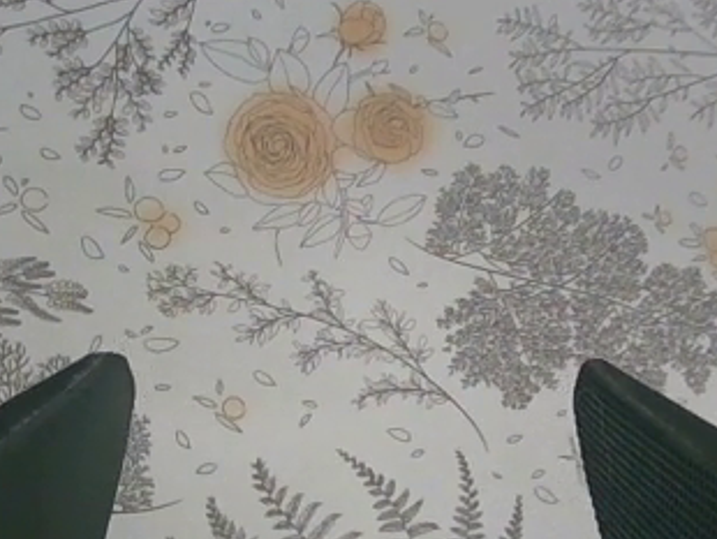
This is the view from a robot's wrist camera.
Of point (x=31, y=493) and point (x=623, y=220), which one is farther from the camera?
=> point (x=623, y=220)
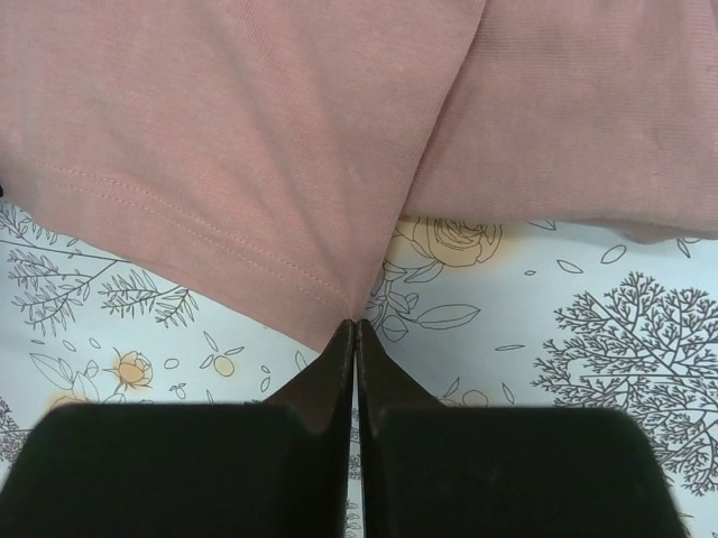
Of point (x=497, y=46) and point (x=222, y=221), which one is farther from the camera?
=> point (x=222, y=221)
